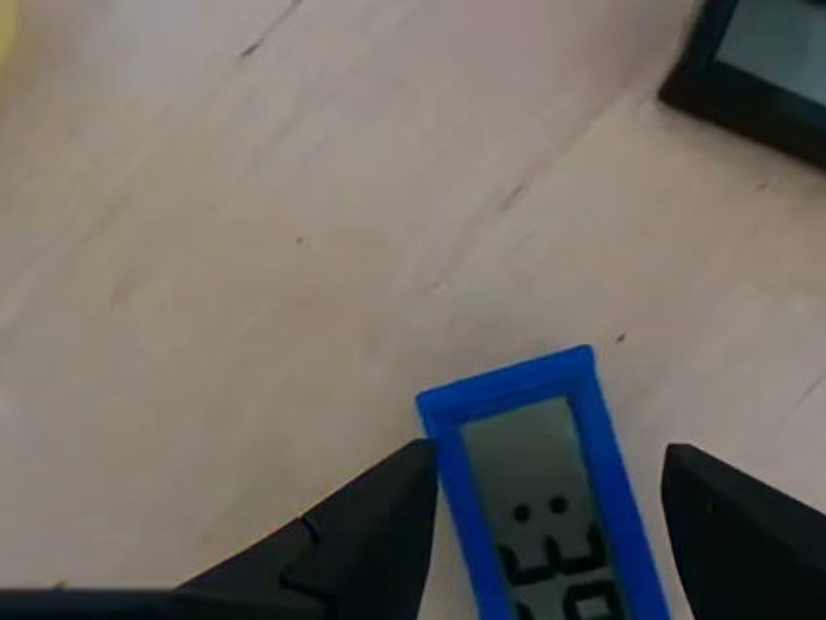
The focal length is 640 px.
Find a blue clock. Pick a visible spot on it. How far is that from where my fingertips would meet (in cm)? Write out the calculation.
Where the fingertips would meet: pixel (548, 469), depth ≈ 11.0 cm
Blue clock: pixel (547, 523), depth ≈ 11.7 cm
Forward = object depth - fingertip depth = 11.7 - 11.0 = 0.7 cm
Right of the fingertips ≈ 0.1 cm
Down from the fingertips ≈ 1.1 cm
Distance = √(forward² + right² + down²) = √(0.7² + 0.1² + 1.1²) = 1.3 cm
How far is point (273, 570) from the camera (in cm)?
6.2
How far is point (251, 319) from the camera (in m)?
0.131
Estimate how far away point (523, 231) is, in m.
0.136
